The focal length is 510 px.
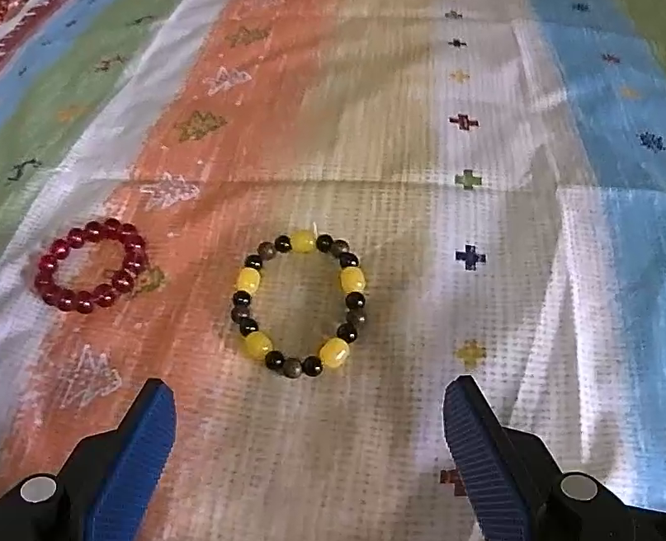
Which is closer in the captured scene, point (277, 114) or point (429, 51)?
point (277, 114)

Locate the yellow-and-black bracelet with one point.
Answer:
(301,302)

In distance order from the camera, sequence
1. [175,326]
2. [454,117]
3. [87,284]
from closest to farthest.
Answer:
[175,326]
[87,284]
[454,117]

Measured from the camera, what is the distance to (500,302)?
24.5 cm

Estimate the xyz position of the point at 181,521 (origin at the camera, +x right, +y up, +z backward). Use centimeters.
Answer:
(-6.5, -10.9, -19.5)

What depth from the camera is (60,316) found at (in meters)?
0.266

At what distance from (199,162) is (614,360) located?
284mm

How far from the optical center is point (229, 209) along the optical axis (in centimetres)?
30.3

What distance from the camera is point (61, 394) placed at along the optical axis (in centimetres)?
23.6

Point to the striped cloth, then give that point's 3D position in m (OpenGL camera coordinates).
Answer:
[609, 255], at (0.154, 0.008, -0.254)

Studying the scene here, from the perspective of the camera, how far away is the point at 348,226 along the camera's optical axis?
0.933ft

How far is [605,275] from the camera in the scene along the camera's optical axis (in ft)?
0.810

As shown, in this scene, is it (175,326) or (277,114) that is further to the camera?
(277,114)

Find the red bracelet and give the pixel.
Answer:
(91, 265)

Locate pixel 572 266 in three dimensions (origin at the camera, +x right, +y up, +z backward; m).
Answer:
(0.129, 0.002, -0.252)

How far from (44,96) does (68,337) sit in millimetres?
300

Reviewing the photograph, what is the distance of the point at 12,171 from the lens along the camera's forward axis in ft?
1.156

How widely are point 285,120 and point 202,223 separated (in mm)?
104

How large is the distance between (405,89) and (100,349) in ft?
0.898

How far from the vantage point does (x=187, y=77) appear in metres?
0.406
